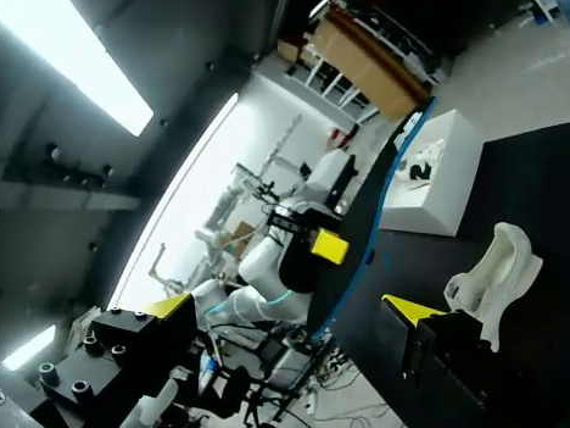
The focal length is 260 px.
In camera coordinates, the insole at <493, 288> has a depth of 0.268 m.
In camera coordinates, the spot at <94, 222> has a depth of 3.814 m.
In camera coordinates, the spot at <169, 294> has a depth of 1.902 m.
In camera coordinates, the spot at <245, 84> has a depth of 4.819 m.
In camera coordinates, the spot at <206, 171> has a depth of 4.718 m.
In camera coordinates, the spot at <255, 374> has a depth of 2.231 m.
